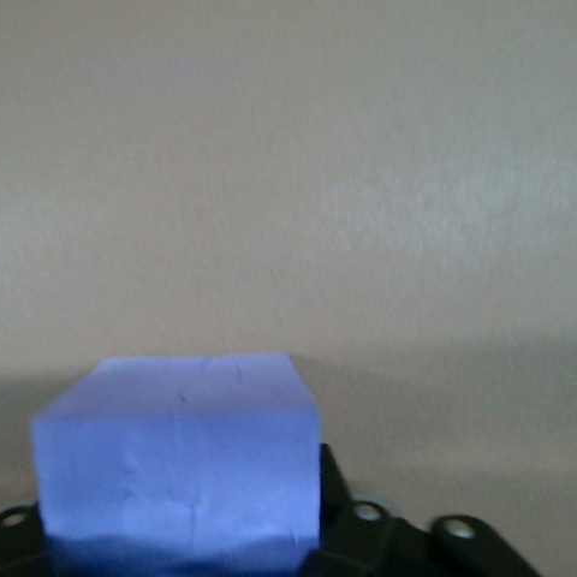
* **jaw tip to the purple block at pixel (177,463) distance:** 7.1 cm.
